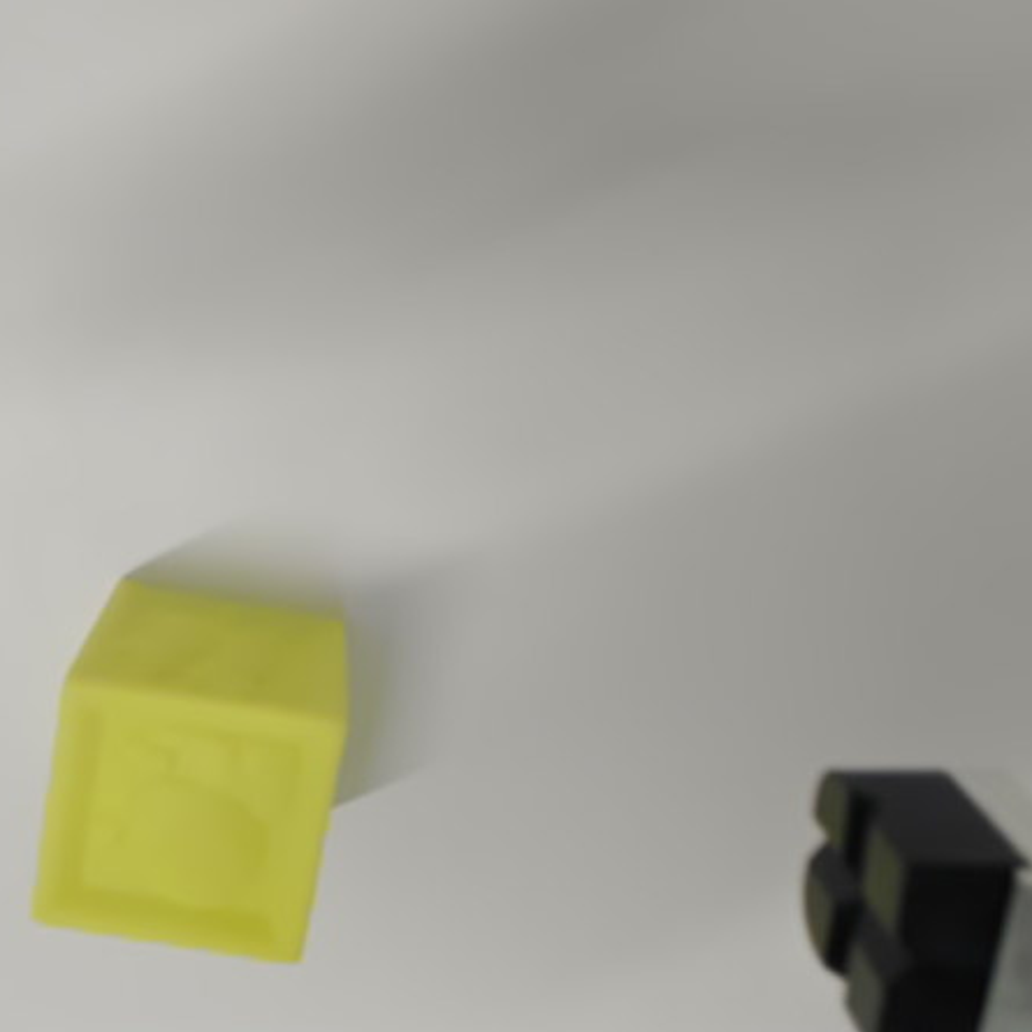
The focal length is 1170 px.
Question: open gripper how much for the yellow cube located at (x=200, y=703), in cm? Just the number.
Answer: 5.4

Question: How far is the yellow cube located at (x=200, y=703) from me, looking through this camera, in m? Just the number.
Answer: 0.224

